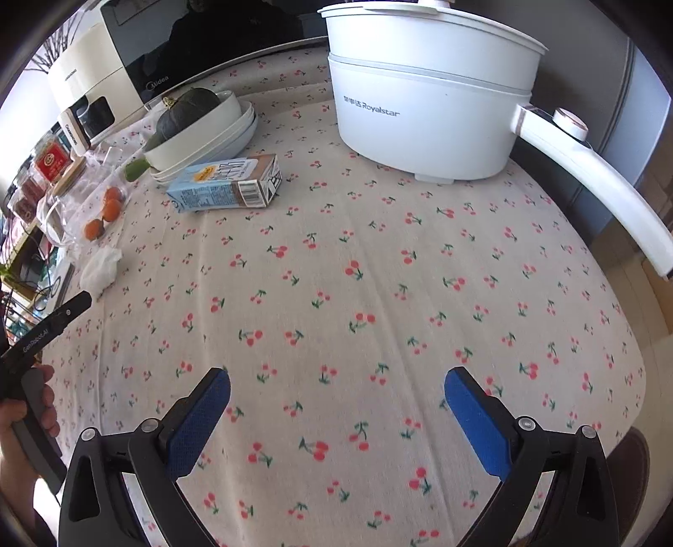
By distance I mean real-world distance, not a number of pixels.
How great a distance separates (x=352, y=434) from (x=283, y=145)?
32.7 centimetres

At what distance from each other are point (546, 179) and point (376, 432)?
0.431 metres

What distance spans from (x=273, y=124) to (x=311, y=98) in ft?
0.287

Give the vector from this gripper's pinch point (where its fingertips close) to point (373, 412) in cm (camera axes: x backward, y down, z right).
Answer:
(-1.3, 3.2, 2.0)

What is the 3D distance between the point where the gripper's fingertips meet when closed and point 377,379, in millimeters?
35

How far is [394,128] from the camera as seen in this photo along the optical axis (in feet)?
0.623

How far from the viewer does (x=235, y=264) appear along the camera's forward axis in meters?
0.205

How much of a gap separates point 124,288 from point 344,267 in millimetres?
254

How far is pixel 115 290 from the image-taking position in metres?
0.225

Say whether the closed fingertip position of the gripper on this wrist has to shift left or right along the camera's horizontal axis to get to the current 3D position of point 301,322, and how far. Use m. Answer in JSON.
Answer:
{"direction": "left", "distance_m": 0.026}

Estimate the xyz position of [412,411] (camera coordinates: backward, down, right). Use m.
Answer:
(-0.140, 0.069, 0.045)

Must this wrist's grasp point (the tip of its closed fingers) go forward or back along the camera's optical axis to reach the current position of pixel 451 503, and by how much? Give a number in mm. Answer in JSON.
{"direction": "back", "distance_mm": 22}

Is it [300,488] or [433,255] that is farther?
[433,255]

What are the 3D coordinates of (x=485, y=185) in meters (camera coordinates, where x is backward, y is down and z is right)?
(-0.228, -0.119, 0.158)

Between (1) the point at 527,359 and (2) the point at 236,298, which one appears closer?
(1) the point at 527,359

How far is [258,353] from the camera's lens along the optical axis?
0.166 meters

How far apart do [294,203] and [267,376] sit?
0.159 m

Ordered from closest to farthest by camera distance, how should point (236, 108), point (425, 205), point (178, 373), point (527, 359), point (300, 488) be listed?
point (300, 488), point (527, 359), point (178, 373), point (425, 205), point (236, 108)

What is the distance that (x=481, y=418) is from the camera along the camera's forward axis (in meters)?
0.072

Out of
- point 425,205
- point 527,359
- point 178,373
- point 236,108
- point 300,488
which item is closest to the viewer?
point 300,488

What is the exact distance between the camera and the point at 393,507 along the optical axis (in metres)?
0.111

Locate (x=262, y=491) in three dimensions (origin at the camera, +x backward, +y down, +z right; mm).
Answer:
(-121, 119, -46)

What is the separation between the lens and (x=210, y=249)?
21.5 cm

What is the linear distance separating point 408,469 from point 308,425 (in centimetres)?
6.6

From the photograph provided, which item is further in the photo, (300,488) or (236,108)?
(236,108)

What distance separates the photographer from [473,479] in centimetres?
11.2

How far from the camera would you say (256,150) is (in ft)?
0.954
